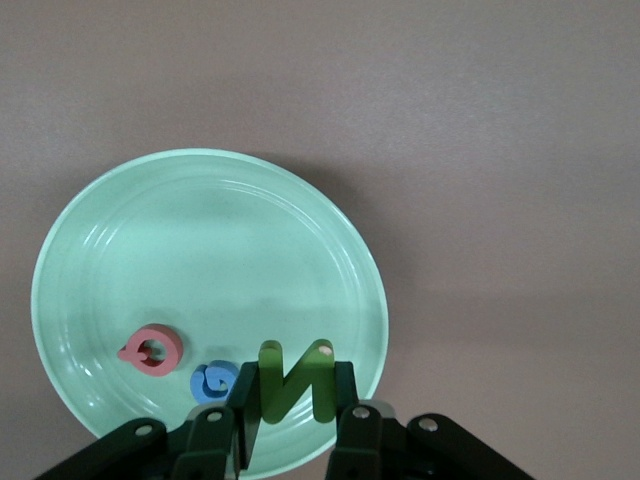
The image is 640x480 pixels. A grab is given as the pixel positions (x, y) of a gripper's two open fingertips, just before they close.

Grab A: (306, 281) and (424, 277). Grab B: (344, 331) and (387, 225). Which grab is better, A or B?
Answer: A

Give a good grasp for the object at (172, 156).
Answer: [[164, 132], [182, 199]]

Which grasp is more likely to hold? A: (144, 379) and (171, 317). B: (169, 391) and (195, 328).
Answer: A

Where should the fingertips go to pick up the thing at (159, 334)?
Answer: [[149, 381], [161, 314]]

